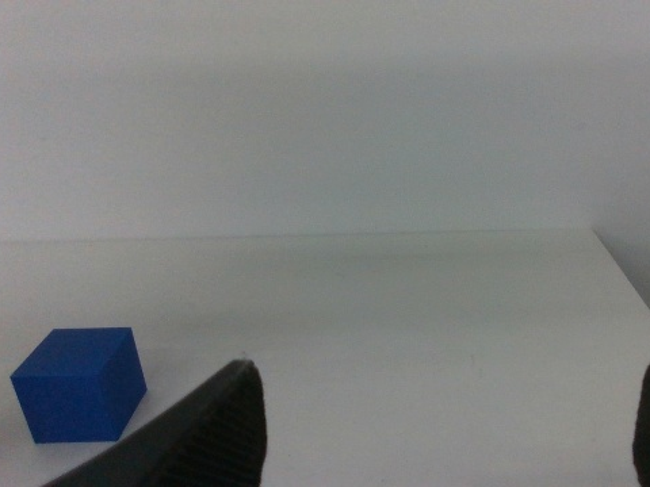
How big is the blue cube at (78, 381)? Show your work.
True size ≈ 6.9 cm
Opposite edges: (77, 329), (80, 442)
Size in the image = √((80 - 77)² + (442 - 329)²) = 113 px
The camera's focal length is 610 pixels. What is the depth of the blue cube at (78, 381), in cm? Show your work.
Depth = focal length × true size / size in the image = 610 × 6.9 / 113 = 37.2 cm
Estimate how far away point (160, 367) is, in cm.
44.5
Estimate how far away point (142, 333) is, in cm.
49.0
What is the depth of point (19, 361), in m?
0.454
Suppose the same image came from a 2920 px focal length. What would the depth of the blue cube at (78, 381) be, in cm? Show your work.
Depth = focal length × true size / size in the image = 2920 × 6.9 / 113 = 178.3 cm
